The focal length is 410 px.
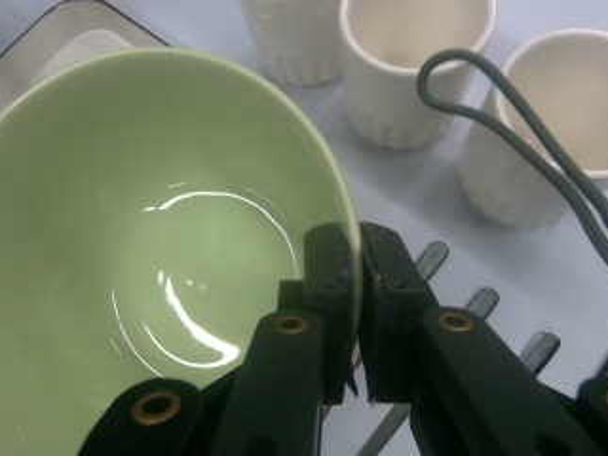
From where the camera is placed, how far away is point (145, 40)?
10.12 inches

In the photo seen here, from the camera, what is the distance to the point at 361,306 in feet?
0.285

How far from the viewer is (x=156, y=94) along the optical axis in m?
0.127

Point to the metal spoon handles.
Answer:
(477, 304)

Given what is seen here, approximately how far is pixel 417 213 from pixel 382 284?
143mm

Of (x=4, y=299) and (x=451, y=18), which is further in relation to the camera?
(x=451, y=18)

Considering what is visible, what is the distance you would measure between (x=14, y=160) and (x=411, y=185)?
0.561 ft

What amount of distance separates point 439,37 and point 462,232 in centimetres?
9.7

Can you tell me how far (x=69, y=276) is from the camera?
163 millimetres

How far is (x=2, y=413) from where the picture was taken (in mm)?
113

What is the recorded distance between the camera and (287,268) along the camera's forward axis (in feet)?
0.556

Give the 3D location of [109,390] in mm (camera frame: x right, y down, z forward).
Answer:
(-73, 61, 155)

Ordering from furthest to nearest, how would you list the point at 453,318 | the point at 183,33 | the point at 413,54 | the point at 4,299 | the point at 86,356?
the point at 183,33 > the point at 413,54 > the point at 86,356 > the point at 4,299 > the point at 453,318

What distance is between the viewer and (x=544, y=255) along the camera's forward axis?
0.652ft

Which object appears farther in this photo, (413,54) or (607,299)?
(413,54)

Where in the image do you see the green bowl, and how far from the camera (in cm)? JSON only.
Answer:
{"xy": [126, 276], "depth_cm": 17.4}

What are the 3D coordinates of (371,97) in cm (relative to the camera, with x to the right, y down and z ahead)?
(3.0, -5.8, 18.4)

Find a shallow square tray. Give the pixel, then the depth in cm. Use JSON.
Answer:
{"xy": [21, 76], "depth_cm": 26.0}

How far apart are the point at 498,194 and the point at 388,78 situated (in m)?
0.070

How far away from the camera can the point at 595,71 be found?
0.535 feet
